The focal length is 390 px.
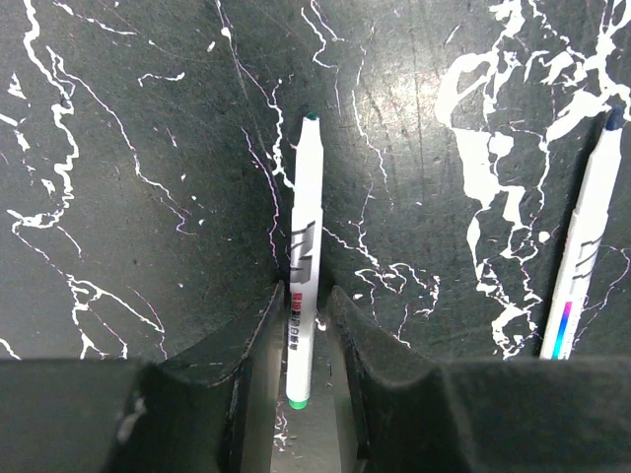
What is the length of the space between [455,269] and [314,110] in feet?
0.266

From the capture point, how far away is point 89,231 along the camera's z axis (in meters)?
0.132

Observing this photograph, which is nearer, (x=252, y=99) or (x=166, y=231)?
(x=252, y=99)

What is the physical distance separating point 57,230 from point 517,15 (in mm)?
155

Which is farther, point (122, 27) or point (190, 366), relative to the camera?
point (122, 27)

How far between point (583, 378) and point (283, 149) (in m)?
0.100

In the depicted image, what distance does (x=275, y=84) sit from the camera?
0.109m

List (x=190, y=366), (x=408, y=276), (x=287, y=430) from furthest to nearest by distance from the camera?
(x=287, y=430), (x=408, y=276), (x=190, y=366)

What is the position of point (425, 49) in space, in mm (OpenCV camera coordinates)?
(32, -52, 106)

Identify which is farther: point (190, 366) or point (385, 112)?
point (385, 112)

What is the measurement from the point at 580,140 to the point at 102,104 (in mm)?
146

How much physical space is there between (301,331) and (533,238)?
0.305ft

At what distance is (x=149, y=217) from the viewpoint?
0.130 m

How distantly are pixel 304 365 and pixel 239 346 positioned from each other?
82mm

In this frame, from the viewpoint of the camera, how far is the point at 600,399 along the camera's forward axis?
0.033 meters

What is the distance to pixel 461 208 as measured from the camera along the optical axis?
5.24 inches

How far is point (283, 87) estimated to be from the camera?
11.0cm

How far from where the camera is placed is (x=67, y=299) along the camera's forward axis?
14.7 cm

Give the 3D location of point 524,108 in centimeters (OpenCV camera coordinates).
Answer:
(6.5, -3.9, 11.6)

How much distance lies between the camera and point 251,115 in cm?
11.4

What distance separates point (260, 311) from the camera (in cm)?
10.8

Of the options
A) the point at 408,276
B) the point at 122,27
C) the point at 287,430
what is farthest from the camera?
the point at 287,430

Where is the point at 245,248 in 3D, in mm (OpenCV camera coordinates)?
(-23, 4, 138)
